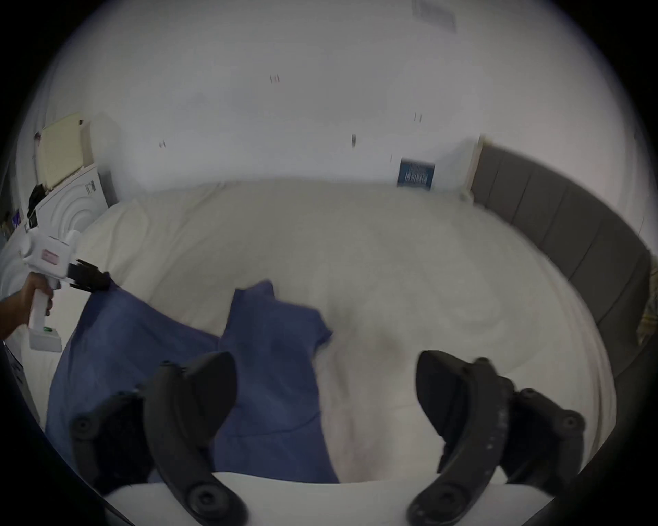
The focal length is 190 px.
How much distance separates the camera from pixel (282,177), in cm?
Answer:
About 80.6 cm.
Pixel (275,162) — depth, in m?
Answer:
The depth is 0.762 m.
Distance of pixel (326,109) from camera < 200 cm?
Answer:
Yes.
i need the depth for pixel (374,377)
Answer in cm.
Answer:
18.7 cm or so.
